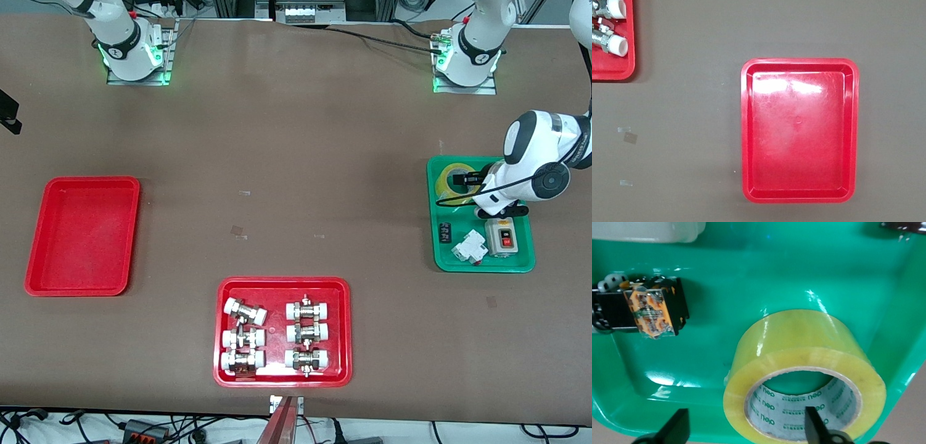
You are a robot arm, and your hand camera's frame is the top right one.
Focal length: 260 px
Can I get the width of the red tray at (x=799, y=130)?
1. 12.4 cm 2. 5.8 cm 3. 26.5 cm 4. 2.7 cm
3. 26.5 cm
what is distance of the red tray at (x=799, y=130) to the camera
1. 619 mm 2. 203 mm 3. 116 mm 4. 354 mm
1. 619 mm
